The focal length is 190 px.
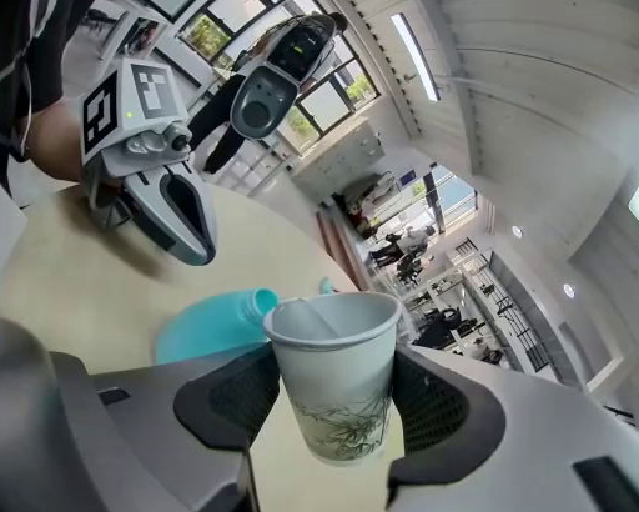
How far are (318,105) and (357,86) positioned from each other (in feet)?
2.871

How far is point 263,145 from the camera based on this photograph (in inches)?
141.06

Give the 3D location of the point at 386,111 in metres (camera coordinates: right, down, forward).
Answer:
(1.347, -3.007, 3.193)

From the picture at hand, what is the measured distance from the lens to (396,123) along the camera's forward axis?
11.076 feet

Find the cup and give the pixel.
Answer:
(335, 374)

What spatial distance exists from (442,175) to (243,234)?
5.640 m

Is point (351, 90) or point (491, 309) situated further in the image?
point (351, 90)

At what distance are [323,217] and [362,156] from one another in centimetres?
147.7

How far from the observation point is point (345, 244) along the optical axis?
339.2 centimetres

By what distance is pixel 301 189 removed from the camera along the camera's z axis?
384.5cm

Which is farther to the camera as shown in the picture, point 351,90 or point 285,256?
point 351,90

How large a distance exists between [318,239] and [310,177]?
1.439 metres

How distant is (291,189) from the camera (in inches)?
135.74

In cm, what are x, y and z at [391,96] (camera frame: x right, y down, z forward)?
(139.8, -322.0, 294.9)

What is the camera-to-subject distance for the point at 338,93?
3.026 m

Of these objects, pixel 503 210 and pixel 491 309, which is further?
pixel 503 210

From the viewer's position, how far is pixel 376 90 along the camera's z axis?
117.73 inches

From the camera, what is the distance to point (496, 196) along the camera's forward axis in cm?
209.6
